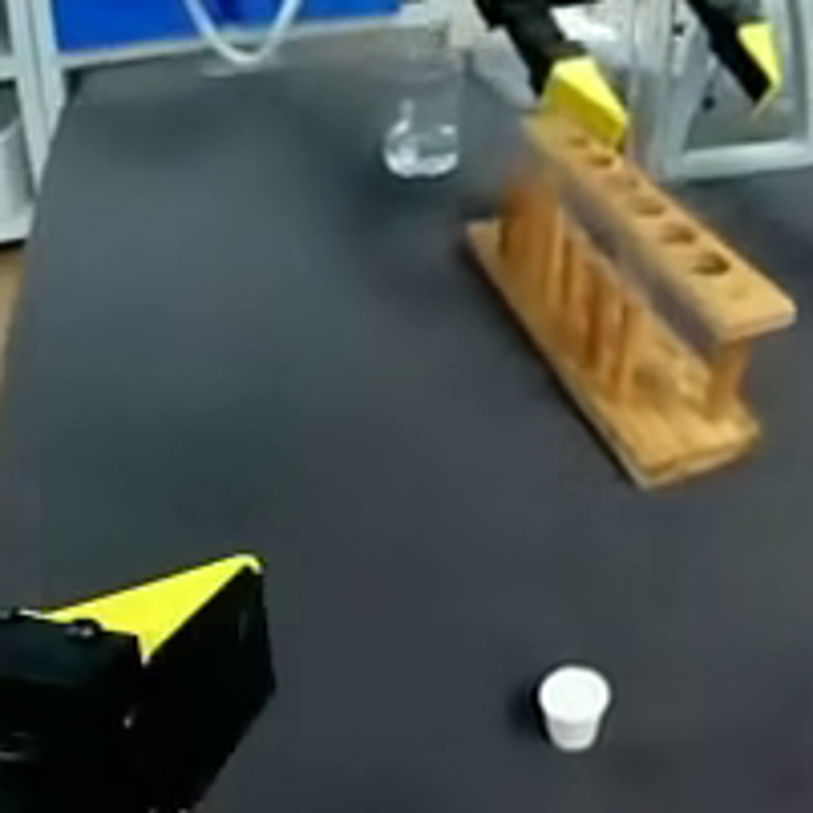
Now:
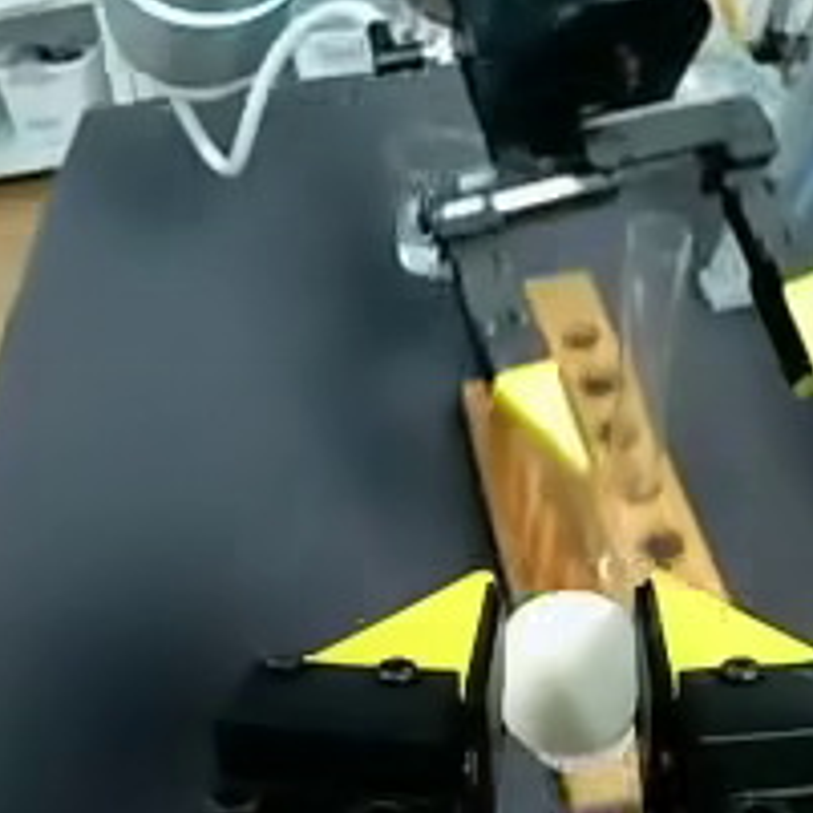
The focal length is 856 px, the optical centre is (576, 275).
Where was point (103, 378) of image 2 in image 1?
[133, 260]
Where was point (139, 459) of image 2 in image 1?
[181, 306]
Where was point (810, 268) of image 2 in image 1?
[753, 23]
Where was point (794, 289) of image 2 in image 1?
[744, 34]
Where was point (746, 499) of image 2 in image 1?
hidden
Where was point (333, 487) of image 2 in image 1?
[366, 305]
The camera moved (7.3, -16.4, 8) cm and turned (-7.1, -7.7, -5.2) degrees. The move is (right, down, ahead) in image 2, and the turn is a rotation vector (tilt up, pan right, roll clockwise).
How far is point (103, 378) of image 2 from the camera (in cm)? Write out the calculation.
Match in image 1: (133, 260)
Lens distortion: too large to triangulate
Estimated depth ≈ 46.9 cm
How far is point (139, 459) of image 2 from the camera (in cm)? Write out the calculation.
Match in image 1: (181, 306)
Lens distortion: too large to triangulate
Estimated depth ≈ 42.6 cm
